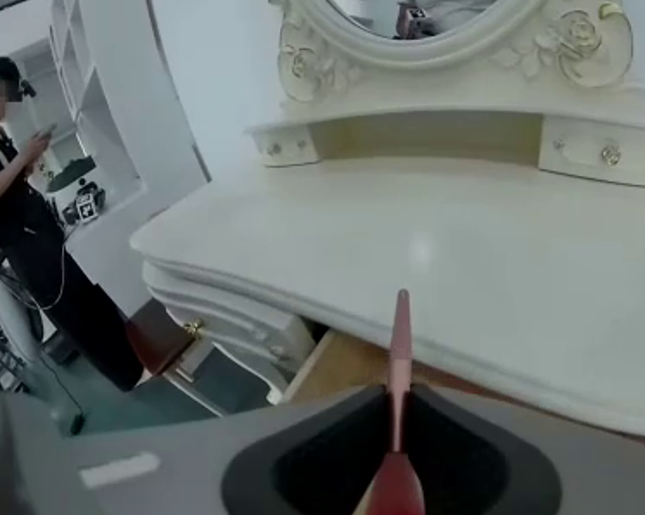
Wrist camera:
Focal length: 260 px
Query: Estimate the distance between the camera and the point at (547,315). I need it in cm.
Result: 12.3 centimetres.
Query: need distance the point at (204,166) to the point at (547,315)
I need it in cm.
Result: 126.8 centimetres.
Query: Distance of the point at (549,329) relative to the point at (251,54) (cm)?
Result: 81.8 centimetres.
